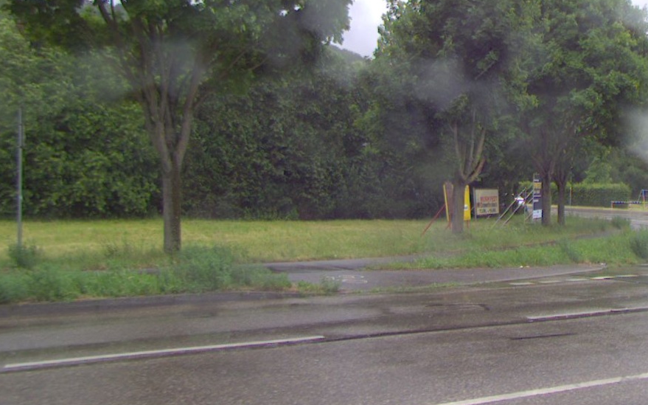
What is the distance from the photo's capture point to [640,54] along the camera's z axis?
87.7ft

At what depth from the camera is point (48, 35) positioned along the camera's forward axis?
17769 mm

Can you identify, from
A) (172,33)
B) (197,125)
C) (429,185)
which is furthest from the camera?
(429,185)

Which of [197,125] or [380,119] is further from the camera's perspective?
[197,125]

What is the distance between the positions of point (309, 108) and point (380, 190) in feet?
25.4

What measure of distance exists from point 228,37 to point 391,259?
569cm

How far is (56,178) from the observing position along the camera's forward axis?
41.5 metres

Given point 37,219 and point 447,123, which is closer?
point 447,123

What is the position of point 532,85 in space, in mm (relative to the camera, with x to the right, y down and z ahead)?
(8242, -4433, 27760)

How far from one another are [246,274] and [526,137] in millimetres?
21929

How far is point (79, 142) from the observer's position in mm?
42732

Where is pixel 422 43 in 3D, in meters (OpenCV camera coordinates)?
(2.83, -4.35, 20.41)

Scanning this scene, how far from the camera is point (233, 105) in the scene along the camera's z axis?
47494 mm

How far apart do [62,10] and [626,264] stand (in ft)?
46.3

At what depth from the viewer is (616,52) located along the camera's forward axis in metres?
27.0

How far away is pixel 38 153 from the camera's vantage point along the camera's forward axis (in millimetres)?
42629

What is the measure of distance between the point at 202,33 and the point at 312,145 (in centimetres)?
3057

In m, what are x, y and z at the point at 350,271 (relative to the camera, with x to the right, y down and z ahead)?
(0.54, 1.26, 13.99)

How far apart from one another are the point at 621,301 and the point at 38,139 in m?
36.9

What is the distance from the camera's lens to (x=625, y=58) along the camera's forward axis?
26.6 meters

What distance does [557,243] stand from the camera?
58.0 feet

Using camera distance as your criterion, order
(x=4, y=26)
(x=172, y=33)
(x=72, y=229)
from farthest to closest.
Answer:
(x=4, y=26) → (x=72, y=229) → (x=172, y=33)
